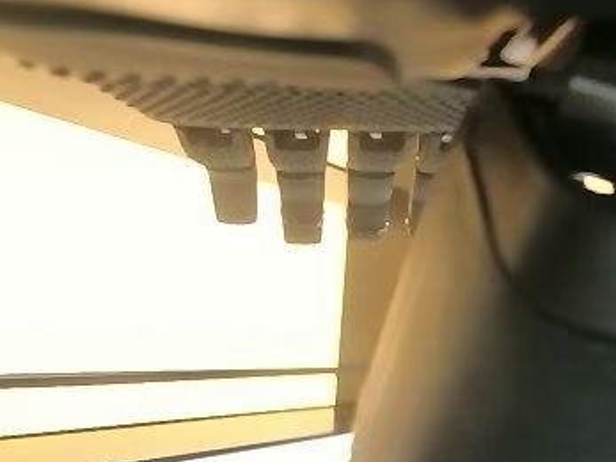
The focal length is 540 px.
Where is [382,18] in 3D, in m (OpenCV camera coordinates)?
(0.008, -0.022, 0.059)

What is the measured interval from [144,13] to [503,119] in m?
0.039

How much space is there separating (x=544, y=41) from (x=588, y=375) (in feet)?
0.118

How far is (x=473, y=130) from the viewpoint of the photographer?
60 mm

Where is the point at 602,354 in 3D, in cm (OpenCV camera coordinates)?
(3.1, 1.3, 5.3)

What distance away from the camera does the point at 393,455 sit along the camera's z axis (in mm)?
72

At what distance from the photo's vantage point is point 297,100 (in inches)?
3.15

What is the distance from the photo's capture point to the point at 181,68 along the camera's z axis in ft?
0.239

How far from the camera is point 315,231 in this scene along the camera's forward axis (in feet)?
0.521

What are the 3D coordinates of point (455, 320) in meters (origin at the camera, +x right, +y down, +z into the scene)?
(0.017, 0.011, 0.062)

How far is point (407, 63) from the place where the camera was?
6.3 cm

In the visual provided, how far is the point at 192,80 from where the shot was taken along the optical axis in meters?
0.077

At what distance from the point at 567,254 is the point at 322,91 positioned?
0.040m

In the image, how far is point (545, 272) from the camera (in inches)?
2.06

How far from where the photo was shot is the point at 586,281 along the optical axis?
0.051 m

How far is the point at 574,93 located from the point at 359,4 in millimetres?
24

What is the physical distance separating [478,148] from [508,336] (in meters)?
0.021

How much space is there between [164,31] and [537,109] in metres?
0.041
